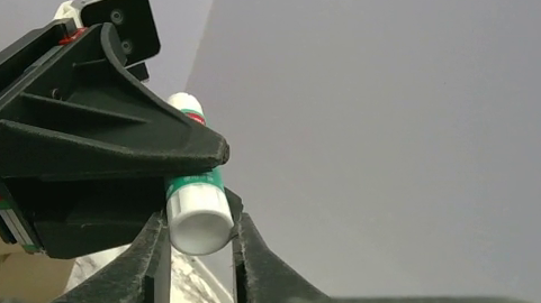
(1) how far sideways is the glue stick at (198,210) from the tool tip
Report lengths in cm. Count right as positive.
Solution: -0.2
